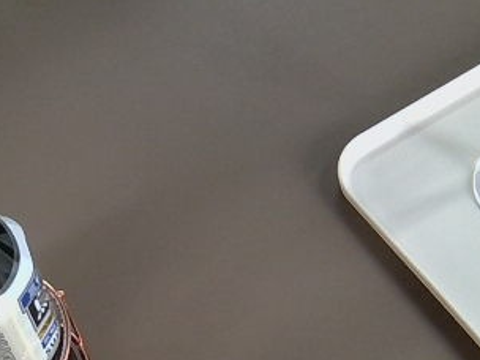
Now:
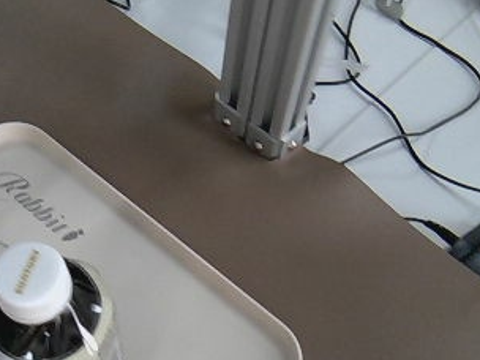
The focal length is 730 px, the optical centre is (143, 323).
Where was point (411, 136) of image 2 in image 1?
out of view
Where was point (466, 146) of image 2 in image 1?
out of view
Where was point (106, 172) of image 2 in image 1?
out of view
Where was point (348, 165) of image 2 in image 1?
out of view
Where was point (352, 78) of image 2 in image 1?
out of view
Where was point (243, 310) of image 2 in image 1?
out of view
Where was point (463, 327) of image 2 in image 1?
out of view
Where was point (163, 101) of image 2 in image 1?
out of view
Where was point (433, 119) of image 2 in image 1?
out of view
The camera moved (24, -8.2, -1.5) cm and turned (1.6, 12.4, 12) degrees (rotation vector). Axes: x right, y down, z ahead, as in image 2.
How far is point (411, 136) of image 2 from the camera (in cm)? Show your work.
Match in image 1: out of view, so can't triangulate
Depth ~ 69.1 cm
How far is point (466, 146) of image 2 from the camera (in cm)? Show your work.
Match in image 1: out of view, so can't triangulate
Depth ~ 68.5 cm
